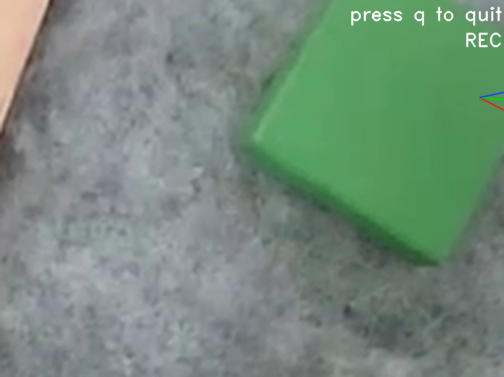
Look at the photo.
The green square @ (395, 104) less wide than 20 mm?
No
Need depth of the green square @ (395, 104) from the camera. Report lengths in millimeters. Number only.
153
